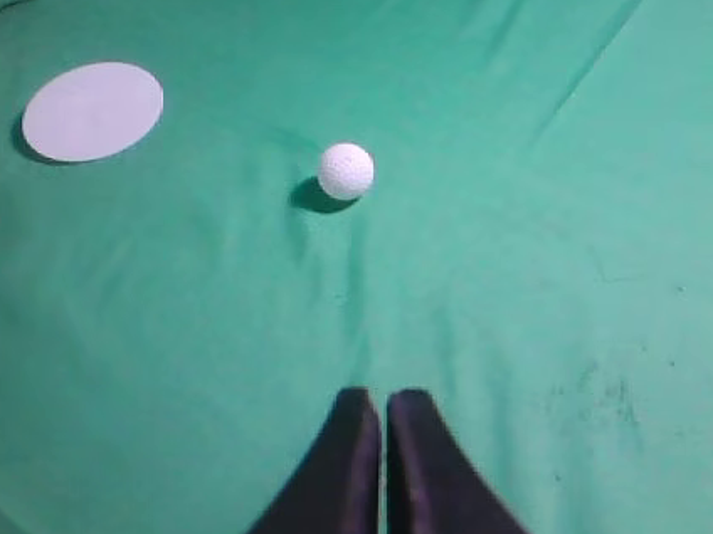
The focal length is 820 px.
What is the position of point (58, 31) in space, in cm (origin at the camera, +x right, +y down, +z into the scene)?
(-30.2, -24.0, 83.4)

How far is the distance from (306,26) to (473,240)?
1.051 feet

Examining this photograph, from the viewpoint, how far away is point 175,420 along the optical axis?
1.602 ft

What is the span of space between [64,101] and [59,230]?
6.49 inches

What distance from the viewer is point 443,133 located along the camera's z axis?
614mm

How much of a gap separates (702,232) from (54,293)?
0.43 meters

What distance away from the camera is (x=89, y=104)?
2.367 feet

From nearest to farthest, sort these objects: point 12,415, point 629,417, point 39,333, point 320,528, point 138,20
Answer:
1. point 320,528
2. point 629,417
3. point 12,415
4. point 39,333
5. point 138,20

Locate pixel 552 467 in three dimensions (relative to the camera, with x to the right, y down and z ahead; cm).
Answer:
(10.0, 10.1, 42.7)

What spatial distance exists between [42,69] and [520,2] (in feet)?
1.48

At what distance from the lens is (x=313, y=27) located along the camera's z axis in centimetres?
74.5

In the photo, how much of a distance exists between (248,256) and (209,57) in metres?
0.27

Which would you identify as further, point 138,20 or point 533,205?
point 138,20

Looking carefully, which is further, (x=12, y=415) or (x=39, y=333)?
(x=39, y=333)

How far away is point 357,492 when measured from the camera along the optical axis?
3.44 inches

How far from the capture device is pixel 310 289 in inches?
21.14

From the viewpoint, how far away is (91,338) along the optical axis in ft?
1.78

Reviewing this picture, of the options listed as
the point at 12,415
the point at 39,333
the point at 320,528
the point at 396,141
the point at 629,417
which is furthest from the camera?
the point at 396,141

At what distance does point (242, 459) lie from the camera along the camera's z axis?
1.519 ft

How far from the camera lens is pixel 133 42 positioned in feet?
2.60

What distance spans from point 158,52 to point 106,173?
168mm

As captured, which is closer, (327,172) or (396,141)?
(327,172)

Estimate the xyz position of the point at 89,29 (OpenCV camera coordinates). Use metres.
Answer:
(-0.267, -0.239, 0.825)
